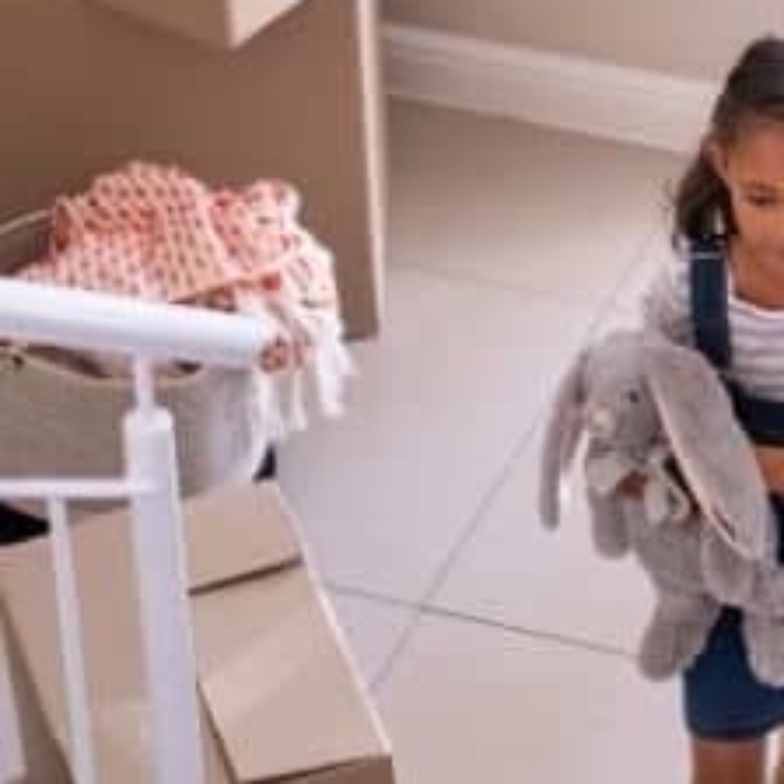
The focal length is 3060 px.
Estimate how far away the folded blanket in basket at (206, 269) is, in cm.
290.2
